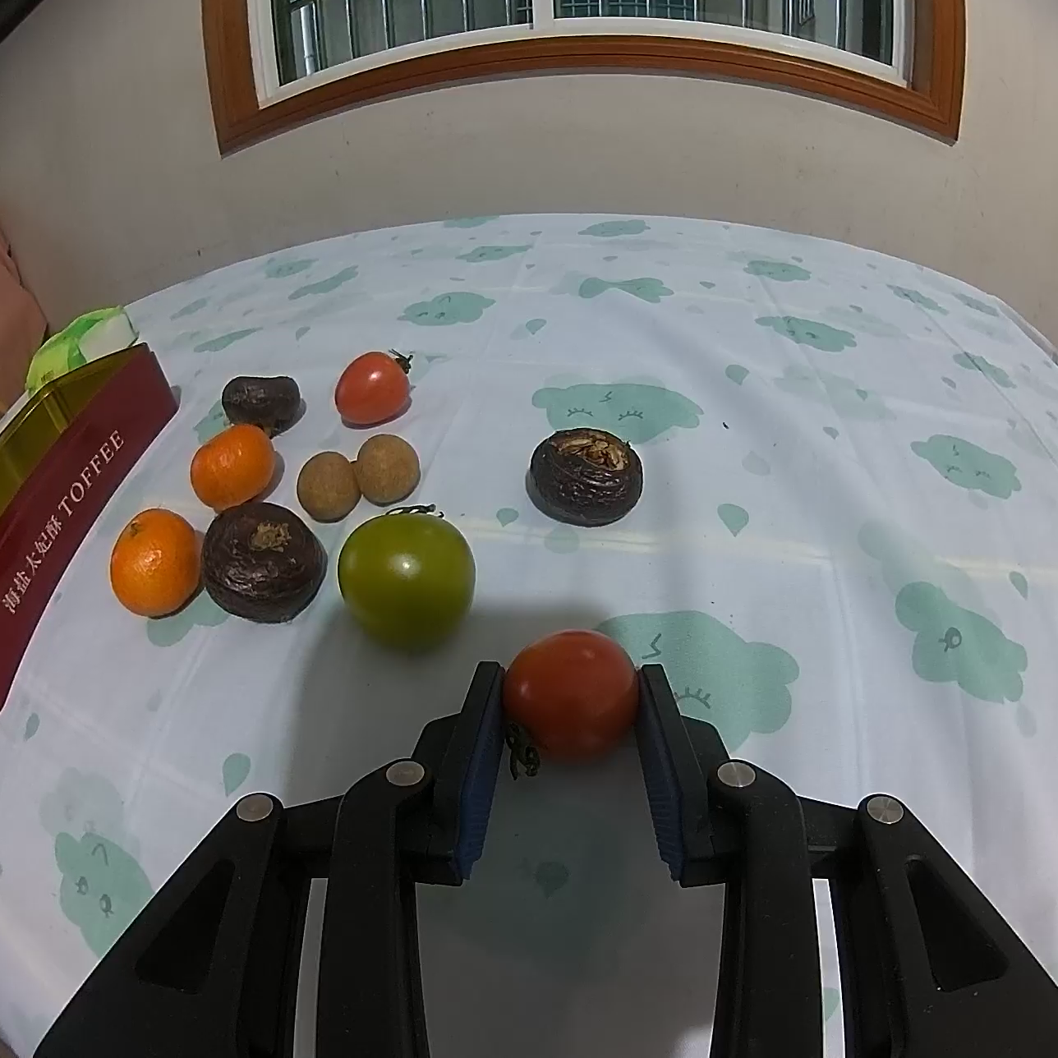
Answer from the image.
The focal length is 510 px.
Query: To make the green tomato at 402,566's bounding box enclose the red tomato at 572,685 as well, do you extend it on the left or right side? Return JSON.
Result: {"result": "right"}
Query: Sweeping the gripper from the image's right edge toward its left edge, which object does it meet first, the red tomato at 572,685 or the green tomato at 402,566? Return JSON.
Result: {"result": "the red tomato"}
